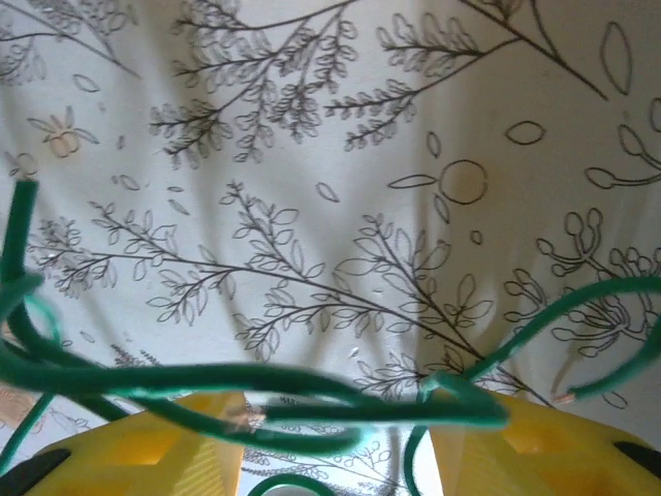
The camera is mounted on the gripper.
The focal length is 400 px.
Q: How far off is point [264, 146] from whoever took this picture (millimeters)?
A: roughly 86 mm
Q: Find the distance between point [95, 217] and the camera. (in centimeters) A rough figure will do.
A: roughly 10 cm
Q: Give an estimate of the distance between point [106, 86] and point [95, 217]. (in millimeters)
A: roughly 34 mm
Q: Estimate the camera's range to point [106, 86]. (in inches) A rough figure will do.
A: roughly 4 in
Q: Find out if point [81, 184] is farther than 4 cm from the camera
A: yep
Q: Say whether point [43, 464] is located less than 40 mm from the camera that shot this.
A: nope
